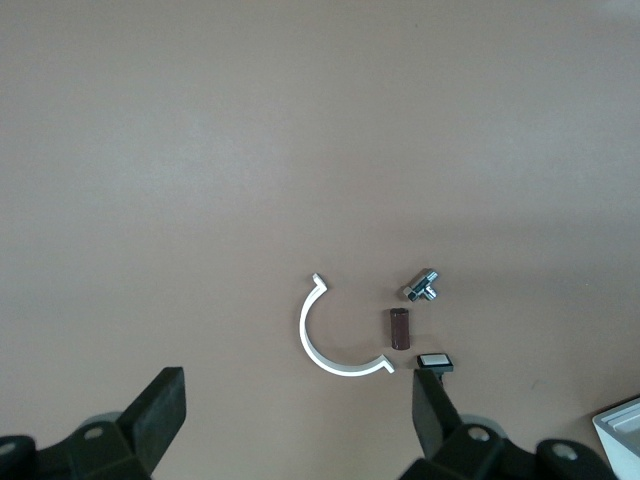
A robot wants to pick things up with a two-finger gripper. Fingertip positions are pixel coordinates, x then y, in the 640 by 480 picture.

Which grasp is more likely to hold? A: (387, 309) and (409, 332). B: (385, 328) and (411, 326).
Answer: B

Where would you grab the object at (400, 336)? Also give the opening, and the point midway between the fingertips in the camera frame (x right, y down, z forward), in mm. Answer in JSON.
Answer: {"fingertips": [[384, 328], [413, 325]], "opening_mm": 47, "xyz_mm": [122, 134, 624]}

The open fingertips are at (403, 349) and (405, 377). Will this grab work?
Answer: No

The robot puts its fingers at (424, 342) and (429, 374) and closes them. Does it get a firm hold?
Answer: Yes

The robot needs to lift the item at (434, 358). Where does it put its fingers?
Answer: [[433, 348], [433, 371]]

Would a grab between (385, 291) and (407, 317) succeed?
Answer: No

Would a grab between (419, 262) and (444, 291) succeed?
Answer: Yes

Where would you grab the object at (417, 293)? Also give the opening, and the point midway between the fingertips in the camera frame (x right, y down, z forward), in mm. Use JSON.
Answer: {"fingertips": [[412, 274], [435, 300]], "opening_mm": 58, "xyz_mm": [161, 69, 616]}

